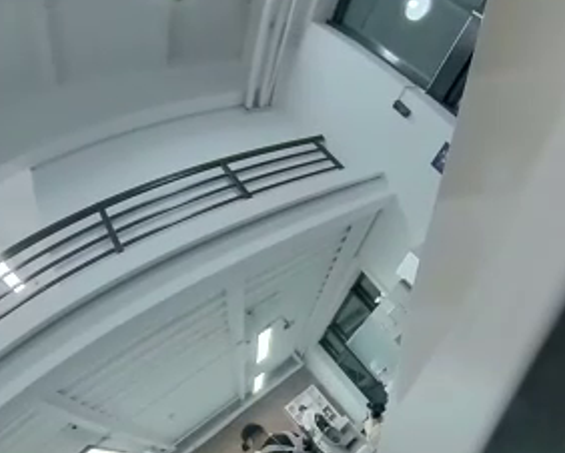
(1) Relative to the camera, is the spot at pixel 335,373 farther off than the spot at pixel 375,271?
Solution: yes
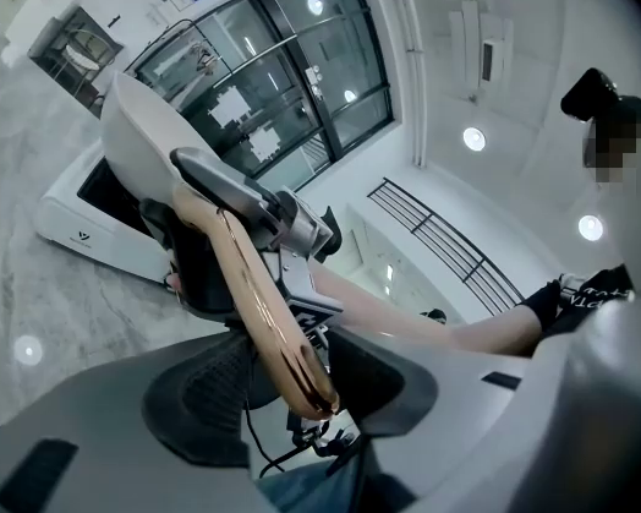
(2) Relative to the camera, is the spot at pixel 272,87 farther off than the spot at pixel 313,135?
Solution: no
